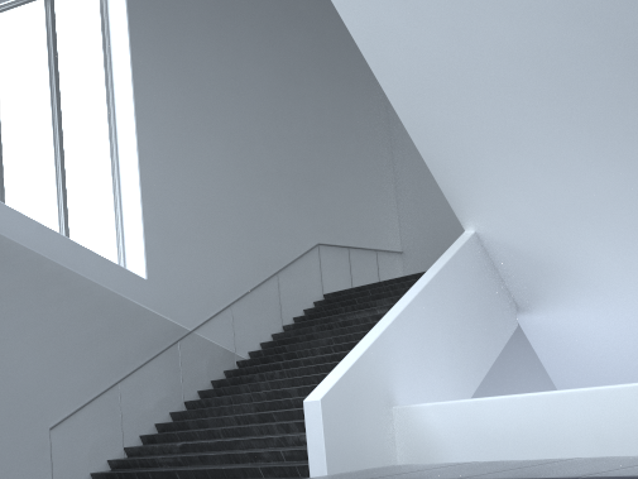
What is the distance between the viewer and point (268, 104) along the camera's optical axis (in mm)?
23699

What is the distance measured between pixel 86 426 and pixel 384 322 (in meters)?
6.34

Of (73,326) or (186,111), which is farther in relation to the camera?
(186,111)

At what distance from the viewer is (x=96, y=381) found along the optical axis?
1873cm

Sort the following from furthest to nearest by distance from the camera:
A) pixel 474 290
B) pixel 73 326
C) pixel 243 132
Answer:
pixel 243 132, pixel 73 326, pixel 474 290

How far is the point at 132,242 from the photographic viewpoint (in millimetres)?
20293

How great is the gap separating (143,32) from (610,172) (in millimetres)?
10163

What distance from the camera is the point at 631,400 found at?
36.6ft

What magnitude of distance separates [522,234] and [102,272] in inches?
281

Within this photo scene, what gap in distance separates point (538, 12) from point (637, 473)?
7.00 m

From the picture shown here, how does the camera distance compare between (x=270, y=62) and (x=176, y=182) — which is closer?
(x=176, y=182)

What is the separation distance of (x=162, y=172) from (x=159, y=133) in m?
0.74

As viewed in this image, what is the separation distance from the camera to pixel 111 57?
2090cm

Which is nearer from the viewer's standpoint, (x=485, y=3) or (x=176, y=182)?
(x=485, y=3)

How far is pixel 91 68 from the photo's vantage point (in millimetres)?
20657

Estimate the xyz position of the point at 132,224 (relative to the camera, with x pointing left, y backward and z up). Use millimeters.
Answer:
(3322, -20323, 268)

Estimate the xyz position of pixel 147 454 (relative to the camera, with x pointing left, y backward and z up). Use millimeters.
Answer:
(2779, -18420, -3492)

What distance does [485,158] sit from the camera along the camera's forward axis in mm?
15767

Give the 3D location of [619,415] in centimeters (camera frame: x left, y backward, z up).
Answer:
(-308, -1125, -180)

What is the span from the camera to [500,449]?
12572 mm

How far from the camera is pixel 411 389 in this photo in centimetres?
1467

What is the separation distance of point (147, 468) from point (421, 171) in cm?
1143

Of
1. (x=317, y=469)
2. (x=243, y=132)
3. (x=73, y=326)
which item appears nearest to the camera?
(x=317, y=469)
